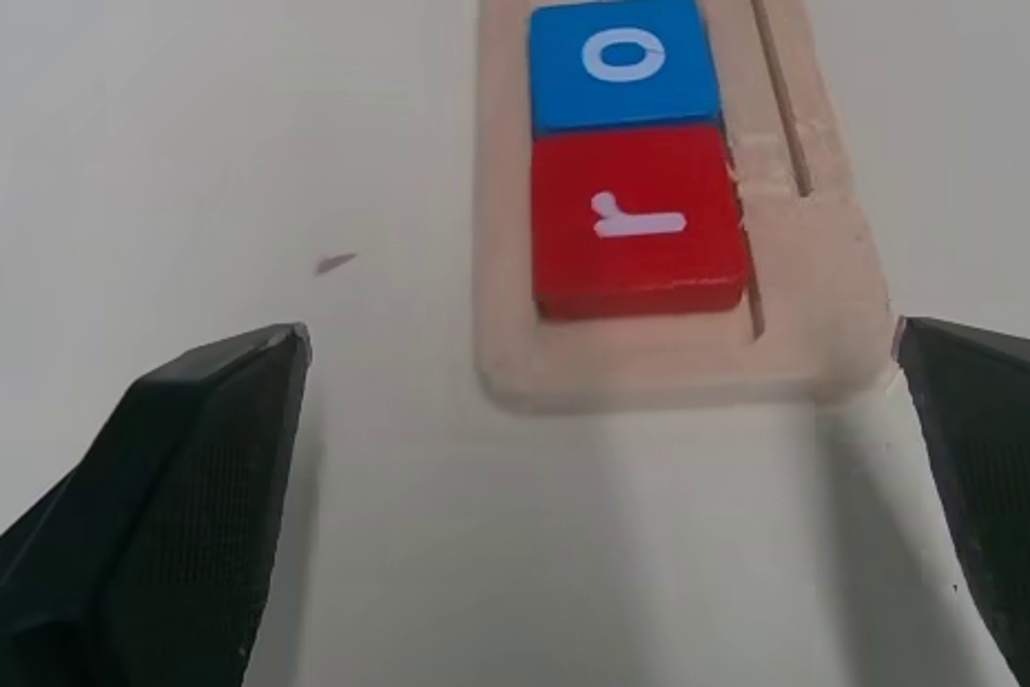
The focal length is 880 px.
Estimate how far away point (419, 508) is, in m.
0.11
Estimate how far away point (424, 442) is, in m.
0.12
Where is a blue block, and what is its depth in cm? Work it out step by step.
Pixel: (612, 60)
Edge pixels: (529, 70), (710, 56)
Size in pixels = √((710 - 529)² + (70 - 56)²) = 182 px
Actual size ≈ 2.9 cm
Depth = focal length × actual size / size in pixels = 880 × 2.9 / 182 = 14.0 cm
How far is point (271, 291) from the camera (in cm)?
13.6
